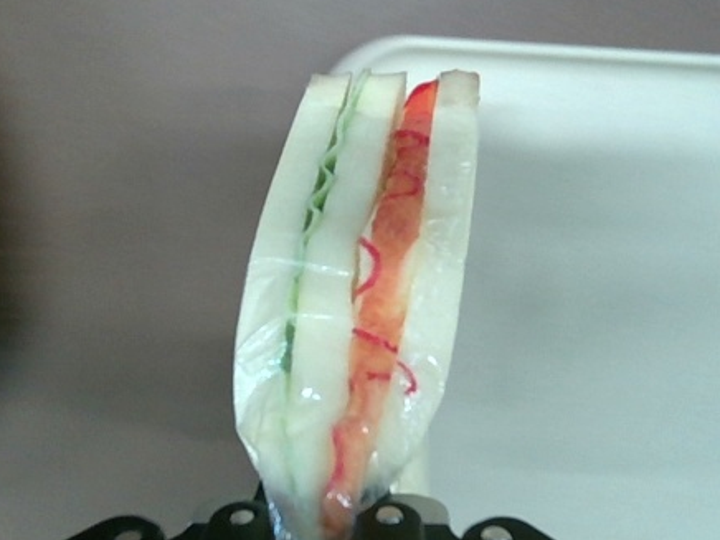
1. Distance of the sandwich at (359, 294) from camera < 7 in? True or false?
true
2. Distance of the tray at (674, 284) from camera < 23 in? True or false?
true
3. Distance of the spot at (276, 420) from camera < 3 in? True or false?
false
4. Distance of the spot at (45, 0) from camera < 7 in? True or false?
false
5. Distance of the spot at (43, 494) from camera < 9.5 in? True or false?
false
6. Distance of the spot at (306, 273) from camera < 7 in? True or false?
true
